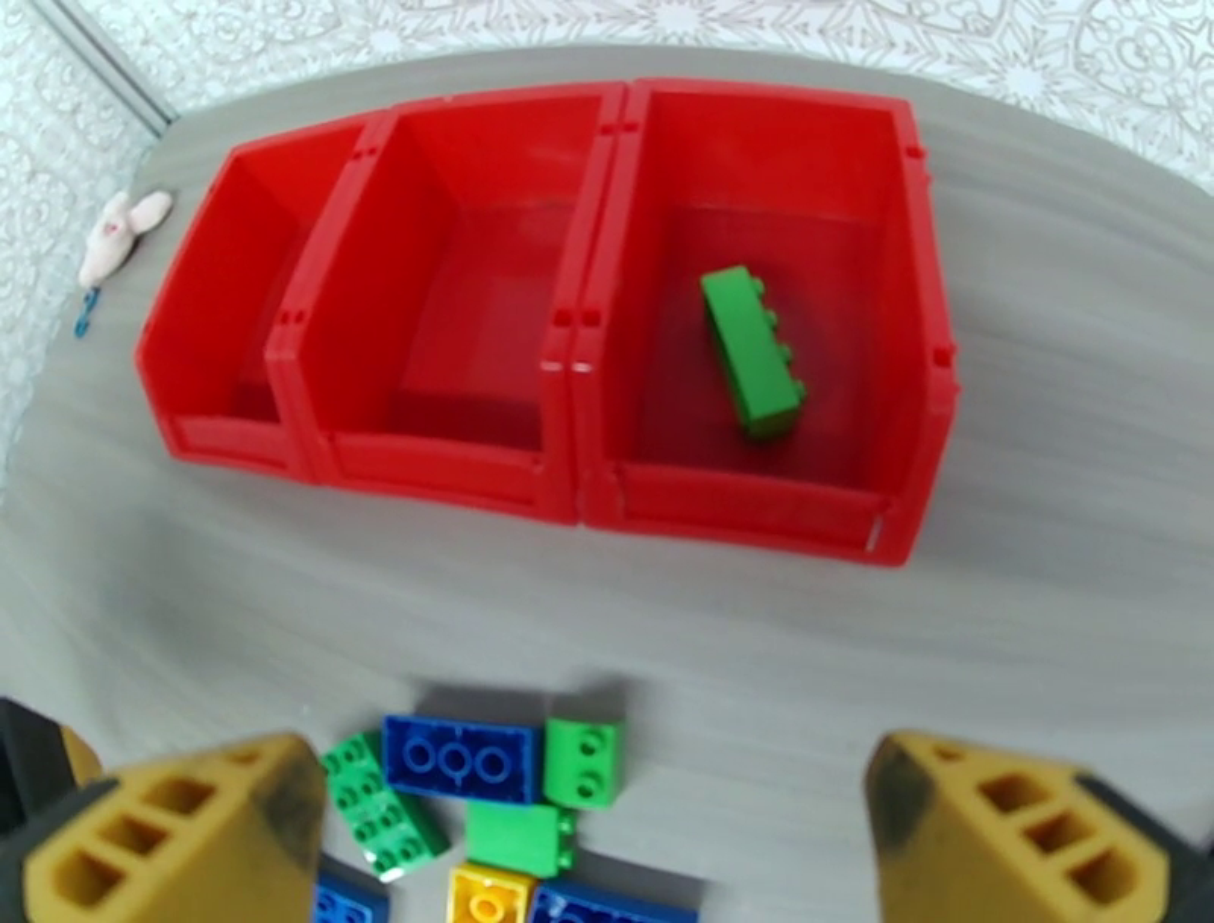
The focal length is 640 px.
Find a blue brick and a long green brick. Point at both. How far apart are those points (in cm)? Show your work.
Blue brick: at (448, 758), depth ≈ 22.7 cm
Long green brick: at (768, 398), depth ≈ 22.5 cm
Difference across the image ≈ 18.5 cm
Depth difference = 22.7 - 22.5 = 0.2 cm
Straight-line distance = √(difference across the image² + depth difference²) = √(18.5² + 0.2²) = 18.5 cm
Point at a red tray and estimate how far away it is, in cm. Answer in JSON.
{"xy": [436, 299], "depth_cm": 30.8}
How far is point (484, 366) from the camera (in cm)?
29.0
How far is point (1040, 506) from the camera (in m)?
0.221
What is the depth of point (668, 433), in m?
0.263
